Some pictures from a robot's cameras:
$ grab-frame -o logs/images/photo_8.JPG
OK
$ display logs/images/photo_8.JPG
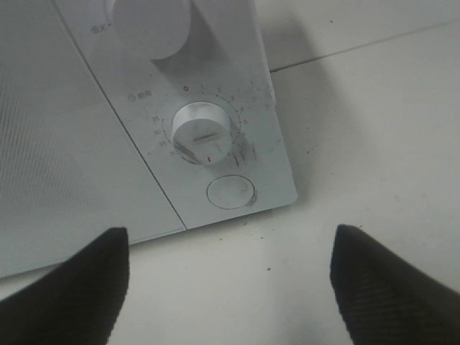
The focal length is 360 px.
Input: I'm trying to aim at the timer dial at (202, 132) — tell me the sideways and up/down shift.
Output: Left 0.6 inches / up 0.5 inches.
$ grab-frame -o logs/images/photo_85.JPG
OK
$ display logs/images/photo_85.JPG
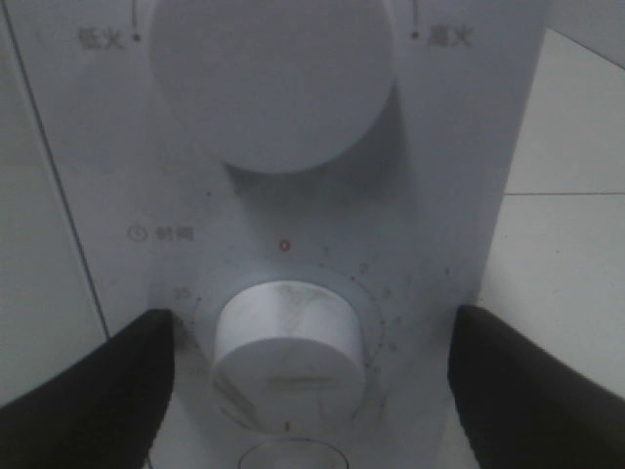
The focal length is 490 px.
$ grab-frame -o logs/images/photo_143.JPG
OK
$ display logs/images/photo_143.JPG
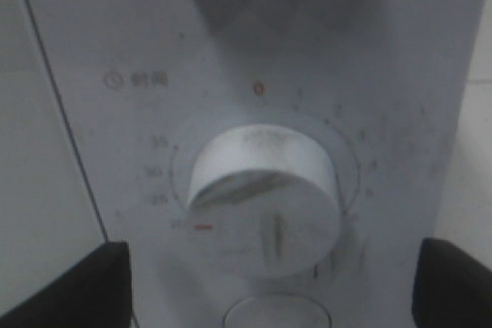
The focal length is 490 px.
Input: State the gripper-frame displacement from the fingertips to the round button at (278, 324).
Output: Right 0.1 inches / down 1.6 inches / forward 1.2 inches.
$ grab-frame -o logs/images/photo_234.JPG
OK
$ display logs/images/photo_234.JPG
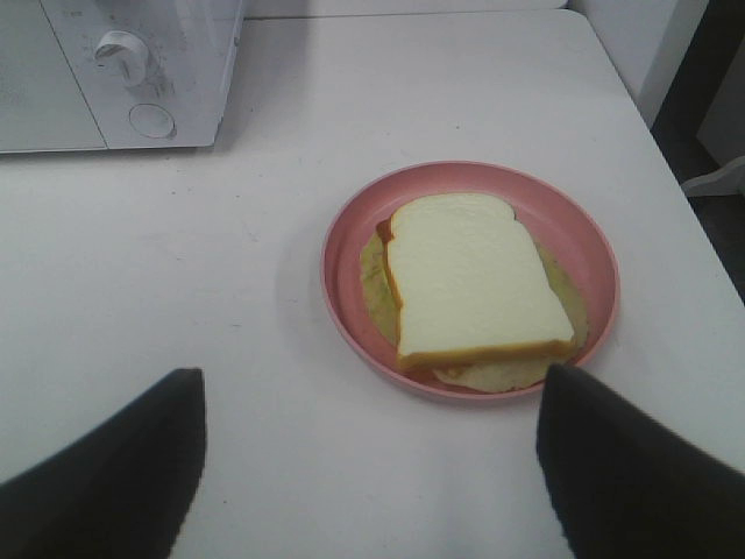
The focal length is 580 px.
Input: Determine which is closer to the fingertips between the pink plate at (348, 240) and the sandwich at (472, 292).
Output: The sandwich.
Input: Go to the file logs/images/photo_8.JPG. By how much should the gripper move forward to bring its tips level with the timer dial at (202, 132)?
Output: 3.9 inches.
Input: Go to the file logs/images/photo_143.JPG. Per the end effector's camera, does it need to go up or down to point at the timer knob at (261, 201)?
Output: Up.
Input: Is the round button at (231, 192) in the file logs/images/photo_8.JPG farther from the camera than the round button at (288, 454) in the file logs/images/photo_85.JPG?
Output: Yes.
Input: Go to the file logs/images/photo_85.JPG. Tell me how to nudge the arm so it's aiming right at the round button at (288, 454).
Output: Left 0.3 inches / down 2.1 inches.
